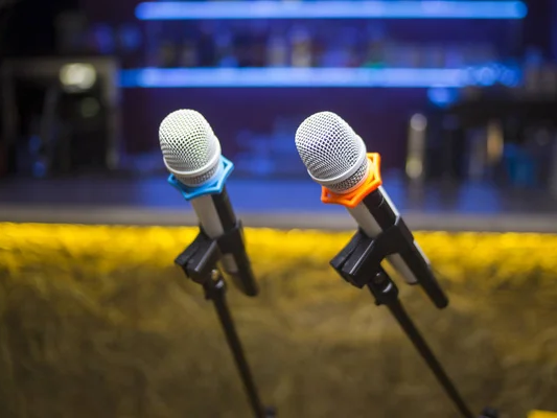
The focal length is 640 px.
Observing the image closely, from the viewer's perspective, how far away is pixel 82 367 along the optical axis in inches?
77.1

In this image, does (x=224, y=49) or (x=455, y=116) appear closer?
(x=455, y=116)

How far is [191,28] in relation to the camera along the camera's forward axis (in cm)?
367

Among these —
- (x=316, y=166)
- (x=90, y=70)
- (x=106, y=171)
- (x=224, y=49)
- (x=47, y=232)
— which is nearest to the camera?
(x=316, y=166)

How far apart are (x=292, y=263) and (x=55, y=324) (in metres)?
0.75

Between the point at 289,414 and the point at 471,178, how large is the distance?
1.07m

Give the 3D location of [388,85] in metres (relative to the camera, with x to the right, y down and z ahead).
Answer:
(0.62, -0.70, 3.61)

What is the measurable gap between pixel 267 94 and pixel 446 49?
1.05m

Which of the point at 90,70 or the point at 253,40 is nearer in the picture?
the point at 90,70

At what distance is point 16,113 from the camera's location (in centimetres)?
278

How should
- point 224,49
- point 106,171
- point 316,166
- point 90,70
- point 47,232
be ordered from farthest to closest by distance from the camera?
point 224,49, point 90,70, point 106,171, point 47,232, point 316,166

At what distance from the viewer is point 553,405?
184cm

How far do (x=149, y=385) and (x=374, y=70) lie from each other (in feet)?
7.44

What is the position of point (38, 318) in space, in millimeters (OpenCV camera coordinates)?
(-733, 333, 1945)

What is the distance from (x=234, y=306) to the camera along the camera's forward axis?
1920 millimetres

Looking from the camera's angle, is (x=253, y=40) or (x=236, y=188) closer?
(x=236, y=188)

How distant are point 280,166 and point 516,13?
1687 mm

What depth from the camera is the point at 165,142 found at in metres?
0.96

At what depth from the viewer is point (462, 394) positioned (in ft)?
6.14

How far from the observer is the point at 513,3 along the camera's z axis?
3529 millimetres

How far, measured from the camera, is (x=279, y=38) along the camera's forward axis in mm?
3635

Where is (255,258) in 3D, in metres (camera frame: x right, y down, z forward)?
(-0.07, 0.14, 1.86)

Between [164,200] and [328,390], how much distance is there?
757 mm
